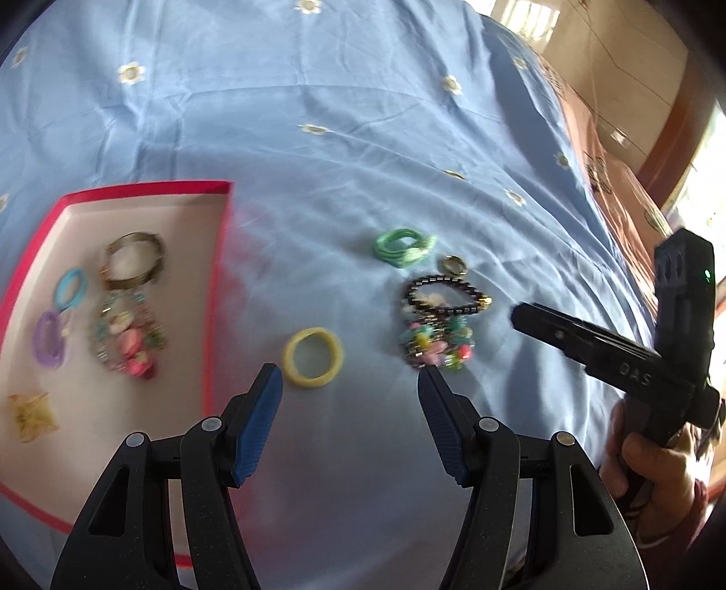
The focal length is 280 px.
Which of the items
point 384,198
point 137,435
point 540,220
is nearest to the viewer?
point 137,435

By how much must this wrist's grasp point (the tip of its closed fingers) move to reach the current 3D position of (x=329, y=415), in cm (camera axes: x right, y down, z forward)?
(-1.1, 3.2, 1.9)

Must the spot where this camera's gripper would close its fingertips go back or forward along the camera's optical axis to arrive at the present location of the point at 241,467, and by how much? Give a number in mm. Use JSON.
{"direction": "back", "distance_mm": 68}

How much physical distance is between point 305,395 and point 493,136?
61.1 centimetres

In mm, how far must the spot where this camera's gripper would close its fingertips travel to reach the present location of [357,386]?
38

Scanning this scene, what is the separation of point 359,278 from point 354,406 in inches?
3.97

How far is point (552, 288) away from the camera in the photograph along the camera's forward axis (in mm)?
263

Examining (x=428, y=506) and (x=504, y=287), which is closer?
(x=428, y=506)

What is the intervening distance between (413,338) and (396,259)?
72mm

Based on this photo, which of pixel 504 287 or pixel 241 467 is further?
pixel 504 287

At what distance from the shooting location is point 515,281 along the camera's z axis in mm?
258

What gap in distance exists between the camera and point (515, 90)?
17.85 inches

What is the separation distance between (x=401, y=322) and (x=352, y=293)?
0.138 feet

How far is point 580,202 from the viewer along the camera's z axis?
454mm

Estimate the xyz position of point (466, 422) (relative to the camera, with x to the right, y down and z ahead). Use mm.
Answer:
(36, 38, 75)

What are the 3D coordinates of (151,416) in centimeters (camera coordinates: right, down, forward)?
(-11.8, 7.0, 12.4)

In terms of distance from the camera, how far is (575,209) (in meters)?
0.46

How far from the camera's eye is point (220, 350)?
0.529ft

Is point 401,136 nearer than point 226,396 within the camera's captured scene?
No

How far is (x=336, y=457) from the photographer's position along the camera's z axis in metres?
0.14

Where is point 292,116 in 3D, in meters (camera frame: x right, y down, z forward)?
(-0.088, -0.277, 0.353)

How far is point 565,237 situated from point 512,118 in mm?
362

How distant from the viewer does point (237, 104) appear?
32.6cm

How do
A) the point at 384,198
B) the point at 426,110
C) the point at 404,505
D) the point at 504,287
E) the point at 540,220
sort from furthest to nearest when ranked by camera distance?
the point at 426,110 → the point at 540,220 → the point at 384,198 → the point at 504,287 → the point at 404,505

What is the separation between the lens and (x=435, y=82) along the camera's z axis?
16.32 inches

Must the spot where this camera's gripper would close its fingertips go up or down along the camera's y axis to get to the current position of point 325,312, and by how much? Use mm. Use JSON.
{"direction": "up", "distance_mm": 25}

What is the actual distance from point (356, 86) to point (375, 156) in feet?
0.65
